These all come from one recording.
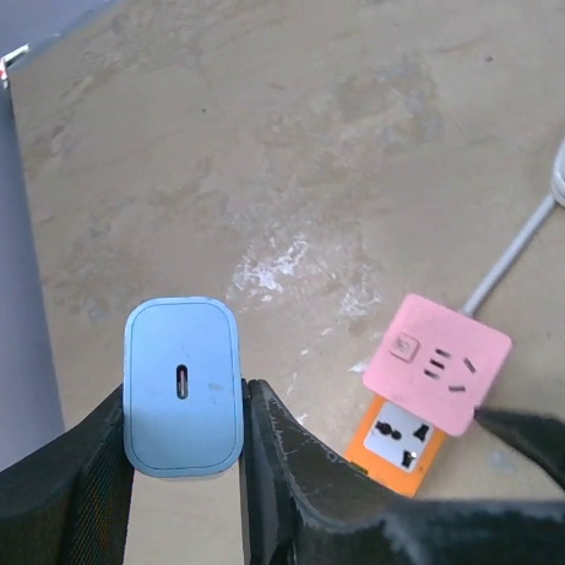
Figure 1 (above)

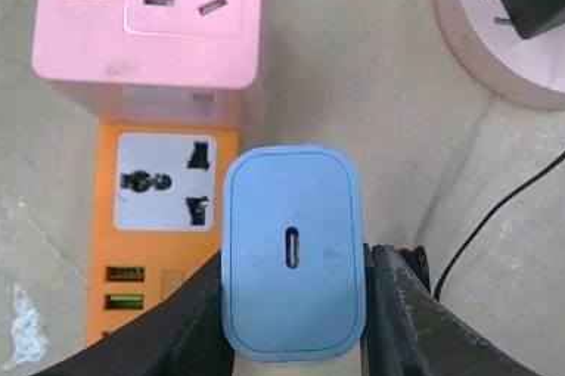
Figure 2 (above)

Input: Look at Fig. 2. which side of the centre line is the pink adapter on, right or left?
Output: left
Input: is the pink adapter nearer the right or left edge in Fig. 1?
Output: right
